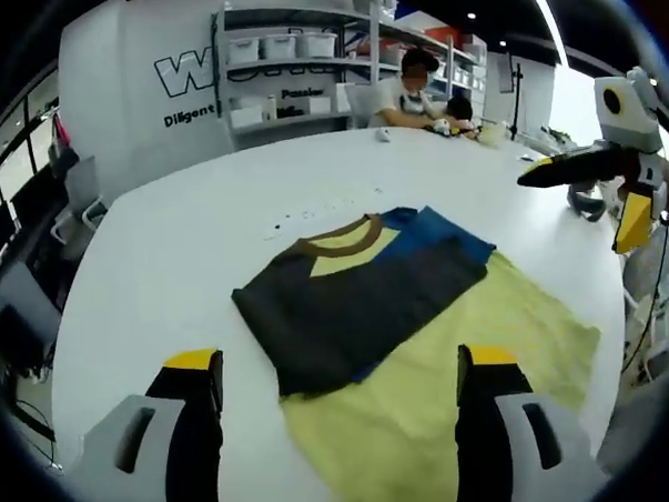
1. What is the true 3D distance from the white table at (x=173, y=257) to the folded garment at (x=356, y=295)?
30.0 cm.
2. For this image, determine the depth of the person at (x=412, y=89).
114.8 cm.
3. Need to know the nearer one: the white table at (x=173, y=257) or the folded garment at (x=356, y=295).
The folded garment.
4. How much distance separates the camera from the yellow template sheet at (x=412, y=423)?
14.8 cm.
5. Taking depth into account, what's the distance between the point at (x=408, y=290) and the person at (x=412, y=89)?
142.3 cm.
